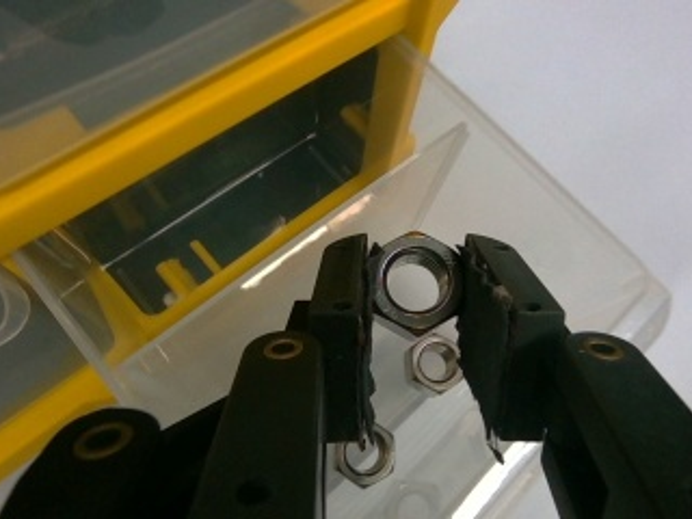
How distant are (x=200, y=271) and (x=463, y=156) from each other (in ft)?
0.38

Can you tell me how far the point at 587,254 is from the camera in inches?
5.14

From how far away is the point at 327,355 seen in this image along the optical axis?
79mm

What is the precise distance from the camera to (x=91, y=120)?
102mm

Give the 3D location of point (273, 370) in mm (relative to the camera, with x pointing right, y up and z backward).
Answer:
(-10, -16, -69)

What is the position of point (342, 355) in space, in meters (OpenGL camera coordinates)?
(0.000, -0.016, -0.079)

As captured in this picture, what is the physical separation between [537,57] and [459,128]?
19.7cm

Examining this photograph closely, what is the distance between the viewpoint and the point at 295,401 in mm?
63

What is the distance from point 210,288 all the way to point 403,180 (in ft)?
0.31

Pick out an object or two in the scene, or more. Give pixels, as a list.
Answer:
- large silver hex nut (411,280)
- clear plastic drawer (565,260)

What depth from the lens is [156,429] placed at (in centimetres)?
6.2

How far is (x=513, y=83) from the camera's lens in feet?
0.92

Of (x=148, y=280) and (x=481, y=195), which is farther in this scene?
(x=148, y=280)

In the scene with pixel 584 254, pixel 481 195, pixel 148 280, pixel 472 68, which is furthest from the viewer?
pixel 472 68

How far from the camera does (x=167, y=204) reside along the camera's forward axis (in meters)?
0.20

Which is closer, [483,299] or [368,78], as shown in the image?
[483,299]

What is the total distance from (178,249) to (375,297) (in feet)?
0.43

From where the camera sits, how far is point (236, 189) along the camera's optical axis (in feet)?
0.69
